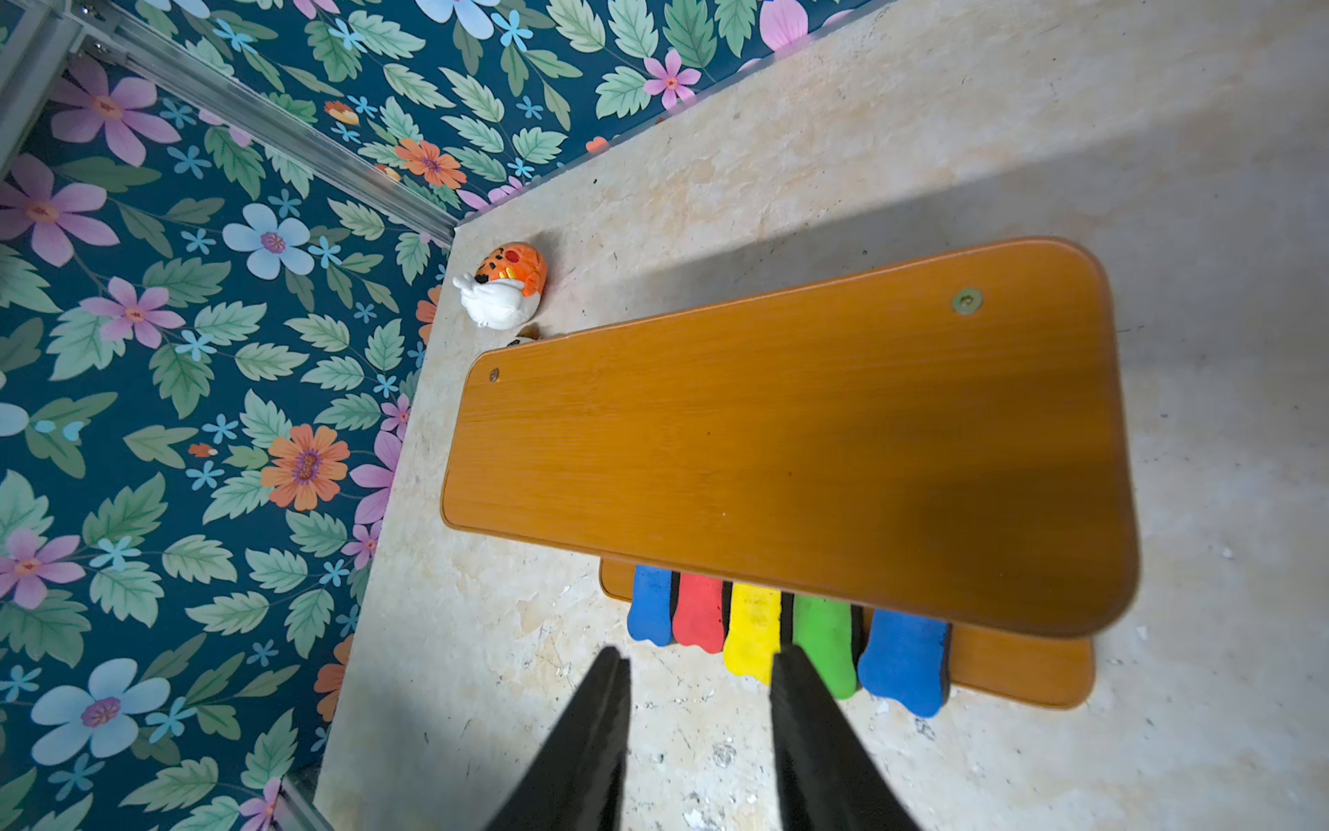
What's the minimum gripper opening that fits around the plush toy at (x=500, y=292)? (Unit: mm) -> That'd be about 96mm.
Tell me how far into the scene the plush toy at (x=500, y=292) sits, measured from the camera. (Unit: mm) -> It's 478mm away.
